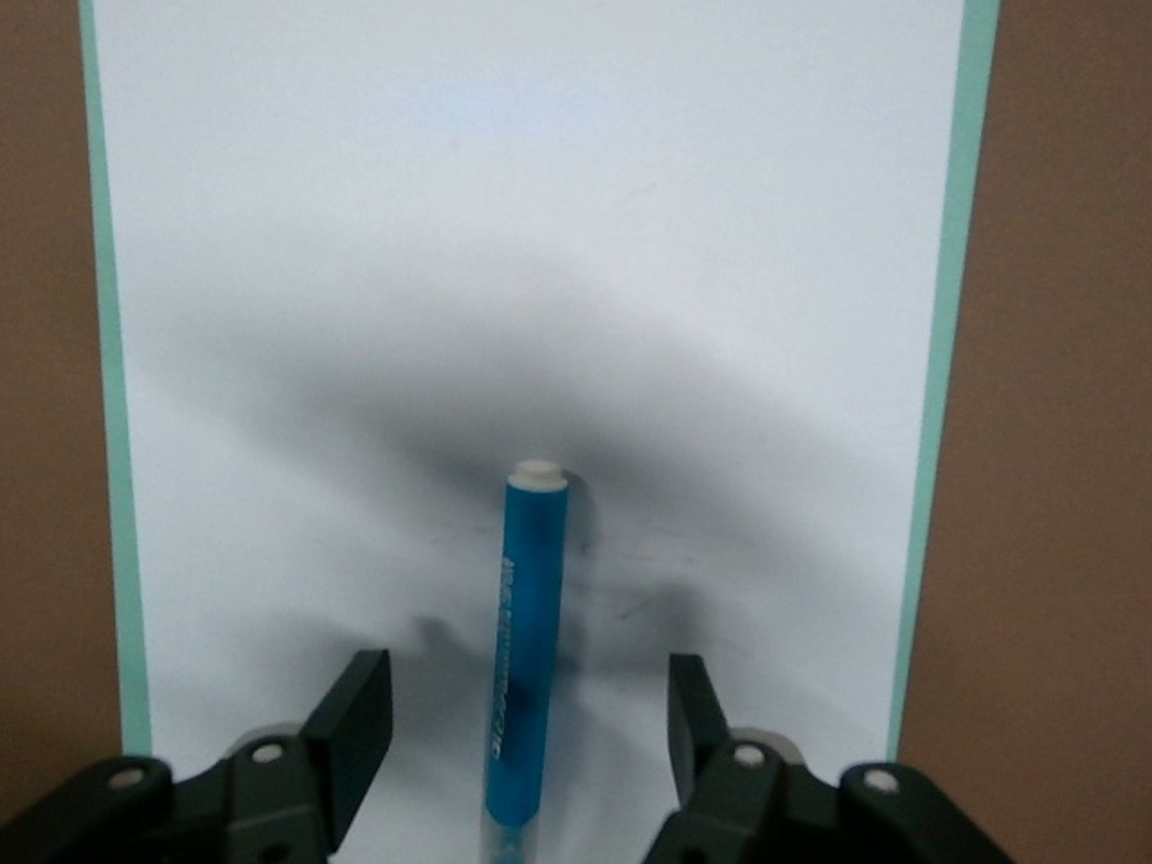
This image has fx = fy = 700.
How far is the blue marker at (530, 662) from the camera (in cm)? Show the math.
Real size ≈ 1.5 cm
Opposite edges: (496, 660), (553, 664)
Size in pixels = √((553 - 496)² + (664 - 660)²) = 57 px
Depth = focal length × real size / size in pixels = 700 × 1.5 / 57 = 18.4 cm
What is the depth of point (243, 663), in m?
0.193
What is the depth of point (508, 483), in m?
0.179
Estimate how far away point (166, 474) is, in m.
0.185
